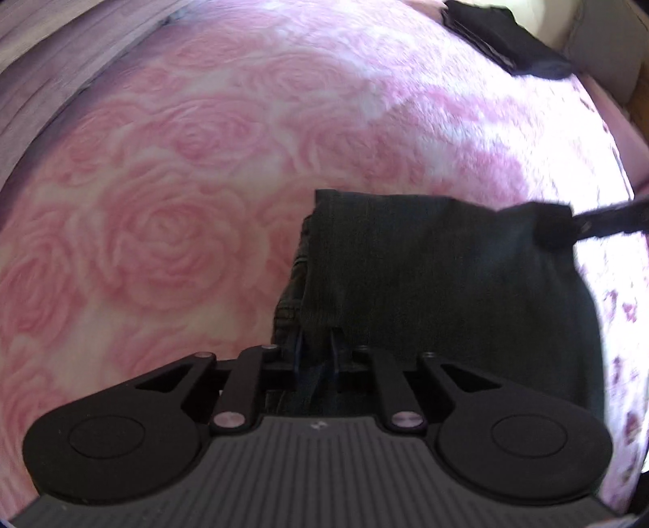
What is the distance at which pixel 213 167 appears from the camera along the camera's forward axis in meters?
0.249

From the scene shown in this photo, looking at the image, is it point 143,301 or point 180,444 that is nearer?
point 180,444

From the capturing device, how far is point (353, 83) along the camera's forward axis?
32.7 cm

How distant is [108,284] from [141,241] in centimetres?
4.5

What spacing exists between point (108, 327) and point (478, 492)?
24.0 centimetres

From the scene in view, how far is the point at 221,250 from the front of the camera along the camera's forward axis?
220 mm

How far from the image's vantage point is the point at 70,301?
0.606ft

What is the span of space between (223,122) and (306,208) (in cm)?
13.6

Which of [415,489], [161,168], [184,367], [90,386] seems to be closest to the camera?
[415,489]

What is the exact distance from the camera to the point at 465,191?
0.920 feet

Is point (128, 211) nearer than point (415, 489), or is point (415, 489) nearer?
point (415, 489)

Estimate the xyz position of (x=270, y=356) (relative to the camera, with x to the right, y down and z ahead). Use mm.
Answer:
(-18, 32, 104)

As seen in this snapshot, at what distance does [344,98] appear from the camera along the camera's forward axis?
12.29 inches

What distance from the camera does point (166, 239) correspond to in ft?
0.714

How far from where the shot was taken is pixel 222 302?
205 mm

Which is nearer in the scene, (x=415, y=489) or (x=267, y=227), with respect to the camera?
(x=415, y=489)

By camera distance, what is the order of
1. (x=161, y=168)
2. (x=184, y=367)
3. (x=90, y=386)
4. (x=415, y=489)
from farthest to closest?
(x=161, y=168), (x=90, y=386), (x=184, y=367), (x=415, y=489)

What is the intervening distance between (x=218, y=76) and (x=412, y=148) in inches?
10.00

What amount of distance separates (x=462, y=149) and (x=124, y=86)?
1.449 feet

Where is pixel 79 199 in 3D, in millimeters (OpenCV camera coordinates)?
(-239, -67, 220)

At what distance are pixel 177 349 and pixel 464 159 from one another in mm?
337

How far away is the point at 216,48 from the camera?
33.4cm

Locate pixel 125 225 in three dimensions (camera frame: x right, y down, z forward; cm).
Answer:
(-16.8, -3.6, 21.7)
